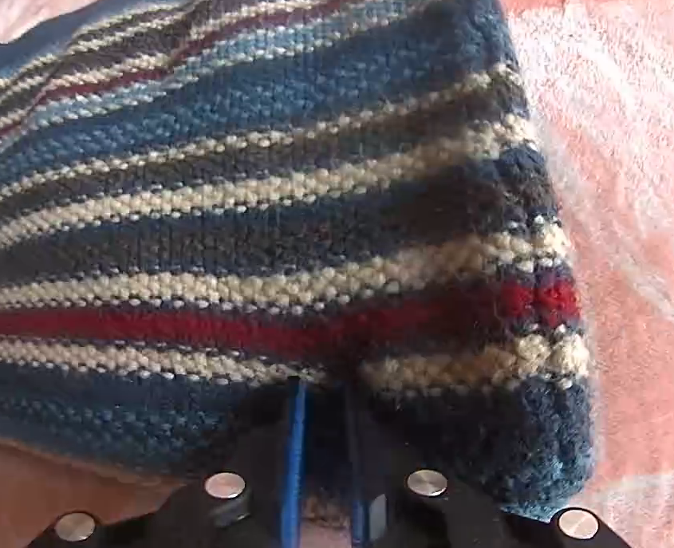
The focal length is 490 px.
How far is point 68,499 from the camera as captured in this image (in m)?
0.142

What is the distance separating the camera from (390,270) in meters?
0.113

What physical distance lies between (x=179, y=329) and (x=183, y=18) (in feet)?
0.443

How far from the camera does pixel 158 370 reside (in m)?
0.123

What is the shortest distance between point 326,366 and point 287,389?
0.011 m

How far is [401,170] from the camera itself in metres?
0.118

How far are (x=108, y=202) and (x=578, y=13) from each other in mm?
190

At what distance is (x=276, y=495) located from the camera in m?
0.082

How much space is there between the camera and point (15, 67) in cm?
22.9

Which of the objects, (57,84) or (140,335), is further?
(57,84)

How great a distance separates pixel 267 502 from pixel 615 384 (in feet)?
0.297

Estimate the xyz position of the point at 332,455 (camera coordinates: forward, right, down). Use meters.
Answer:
(0.110, -0.001, 0.043)

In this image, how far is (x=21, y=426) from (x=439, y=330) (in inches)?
5.58

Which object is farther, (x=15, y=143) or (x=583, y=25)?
(x=15, y=143)

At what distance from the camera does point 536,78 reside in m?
0.153

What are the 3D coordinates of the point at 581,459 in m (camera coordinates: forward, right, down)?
(0.093, 0.054, 0.041)

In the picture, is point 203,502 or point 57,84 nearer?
point 203,502

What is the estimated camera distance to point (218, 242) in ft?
0.421

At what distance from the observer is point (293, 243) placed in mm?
122

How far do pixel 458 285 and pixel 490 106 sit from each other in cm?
4.5

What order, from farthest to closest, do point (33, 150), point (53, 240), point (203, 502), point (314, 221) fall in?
1. point (33, 150)
2. point (53, 240)
3. point (314, 221)
4. point (203, 502)

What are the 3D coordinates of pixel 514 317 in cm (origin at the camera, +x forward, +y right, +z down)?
(9.5, 3.6, 0.9)

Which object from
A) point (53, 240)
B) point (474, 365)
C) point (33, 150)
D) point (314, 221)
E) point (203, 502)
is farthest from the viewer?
point (33, 150)
